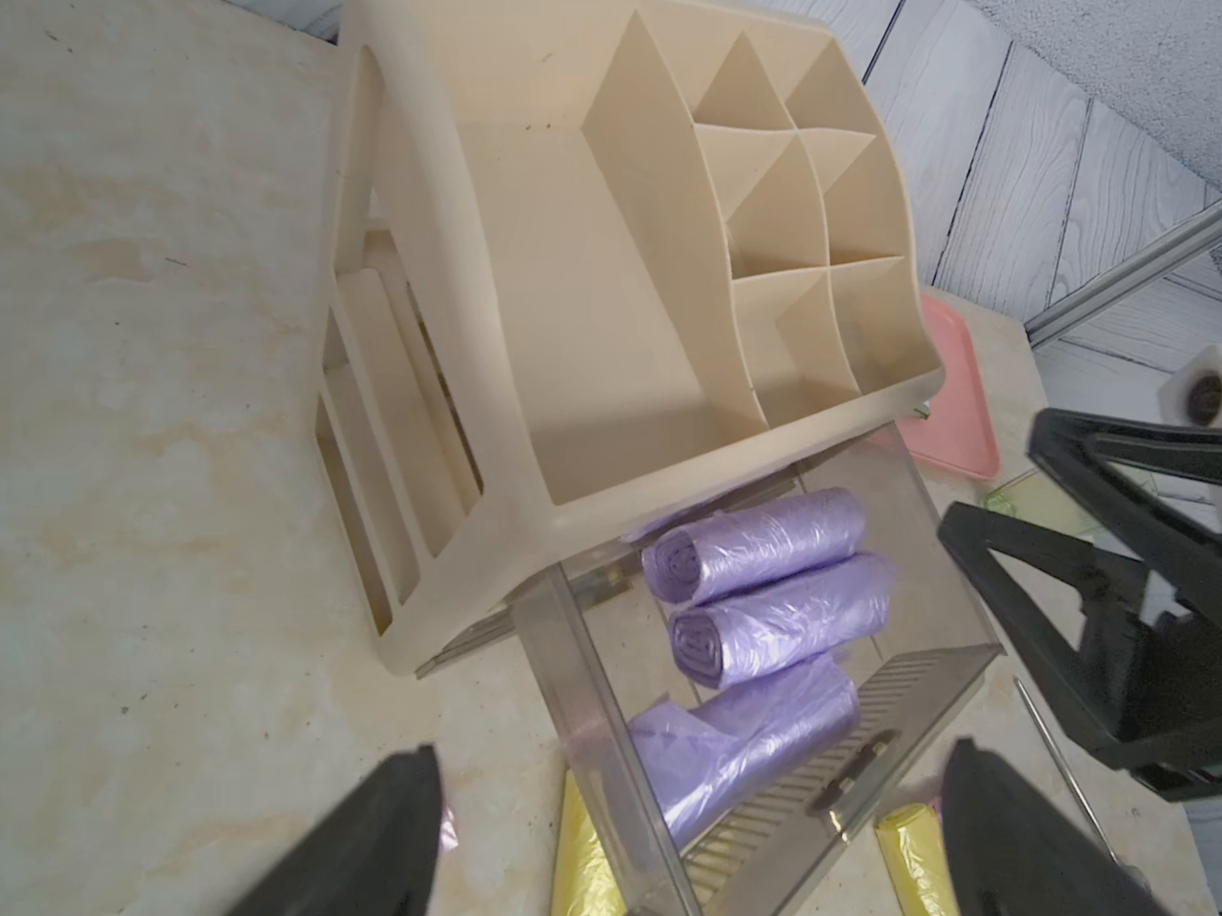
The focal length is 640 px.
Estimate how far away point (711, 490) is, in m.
0.200
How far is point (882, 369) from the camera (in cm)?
27.2
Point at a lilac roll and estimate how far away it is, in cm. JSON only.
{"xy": [719, 752], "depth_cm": 22.4}
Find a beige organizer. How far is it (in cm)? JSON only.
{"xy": [623, 304], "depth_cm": 23.5}
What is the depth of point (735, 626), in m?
0.231
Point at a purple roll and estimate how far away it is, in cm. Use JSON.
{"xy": [738, 550], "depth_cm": 23.7}
